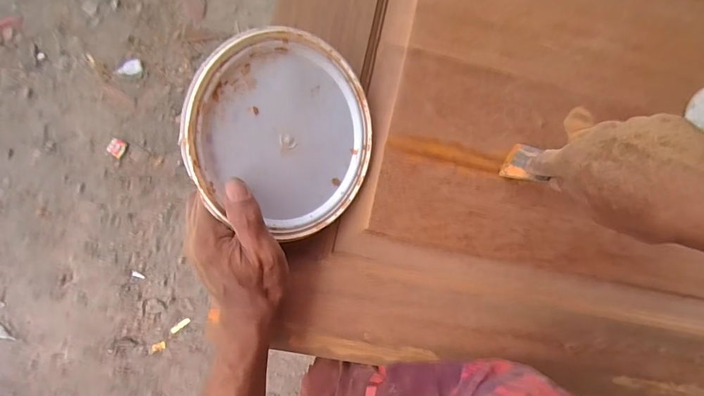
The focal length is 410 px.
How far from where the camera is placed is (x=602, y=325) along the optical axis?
45.2cm

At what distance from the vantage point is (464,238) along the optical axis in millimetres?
430

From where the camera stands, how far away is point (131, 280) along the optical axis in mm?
1150

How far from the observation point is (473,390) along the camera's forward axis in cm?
34.6

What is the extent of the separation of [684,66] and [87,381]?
147.1 centimetres

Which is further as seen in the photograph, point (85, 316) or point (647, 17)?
point (85, 316)

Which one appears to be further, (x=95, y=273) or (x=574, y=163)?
(x=95, y=273)

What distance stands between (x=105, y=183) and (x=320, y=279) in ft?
3.253

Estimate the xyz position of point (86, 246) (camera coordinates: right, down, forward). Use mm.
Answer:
(-742, 135, 1135)

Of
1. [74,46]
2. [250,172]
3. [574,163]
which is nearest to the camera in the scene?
[574,163]

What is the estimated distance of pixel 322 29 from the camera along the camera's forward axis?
391 mm

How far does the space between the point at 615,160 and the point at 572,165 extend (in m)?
0.028

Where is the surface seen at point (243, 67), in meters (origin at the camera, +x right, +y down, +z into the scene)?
(-0.087, -0.104, 0.326)

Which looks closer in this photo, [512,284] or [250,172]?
[250,172]

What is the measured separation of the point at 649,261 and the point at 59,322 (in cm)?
137.0

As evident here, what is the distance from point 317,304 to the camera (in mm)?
409

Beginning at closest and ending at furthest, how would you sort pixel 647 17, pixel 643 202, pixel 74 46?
pixel 643 202, pixel 647 17, pixel 74 46

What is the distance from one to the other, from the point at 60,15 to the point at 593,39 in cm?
128.2

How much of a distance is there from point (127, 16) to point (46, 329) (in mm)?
897

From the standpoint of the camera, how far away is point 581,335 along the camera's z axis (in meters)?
0.448

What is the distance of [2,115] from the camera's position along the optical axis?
1.076 meters

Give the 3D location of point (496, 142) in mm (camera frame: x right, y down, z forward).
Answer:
(152, -58, 427)

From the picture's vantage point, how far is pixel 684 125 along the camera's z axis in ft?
0.893
